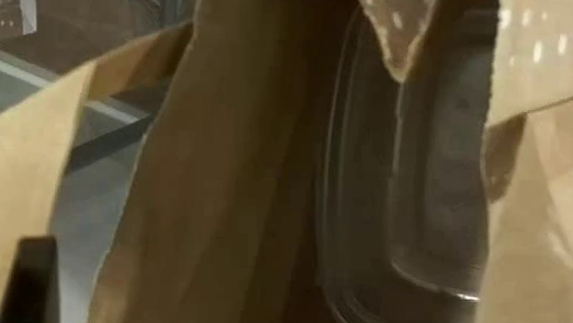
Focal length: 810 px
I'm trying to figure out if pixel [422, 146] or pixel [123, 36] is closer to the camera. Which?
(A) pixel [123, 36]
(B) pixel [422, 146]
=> B
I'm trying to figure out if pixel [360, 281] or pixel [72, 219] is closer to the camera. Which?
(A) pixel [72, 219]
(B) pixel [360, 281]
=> B
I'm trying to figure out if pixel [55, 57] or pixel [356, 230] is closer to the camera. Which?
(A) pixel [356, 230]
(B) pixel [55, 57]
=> A
